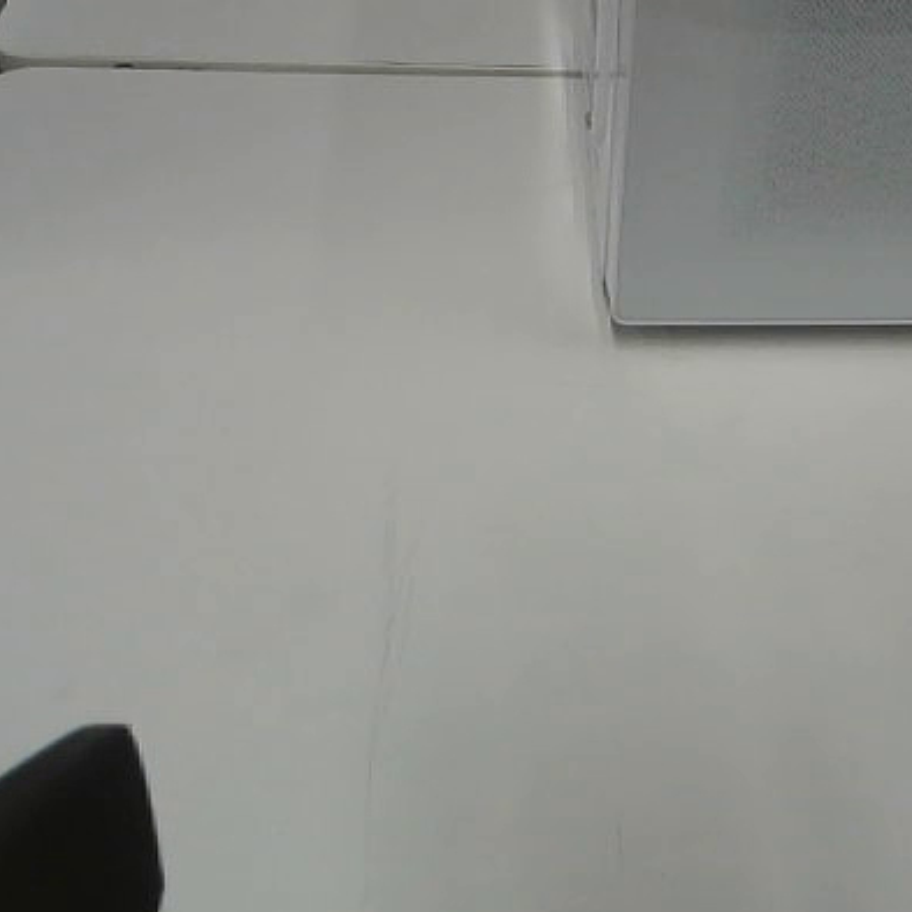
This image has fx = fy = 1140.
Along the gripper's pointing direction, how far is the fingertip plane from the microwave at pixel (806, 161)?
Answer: 39.4 cm
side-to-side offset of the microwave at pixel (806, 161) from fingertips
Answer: 8.3 cm right
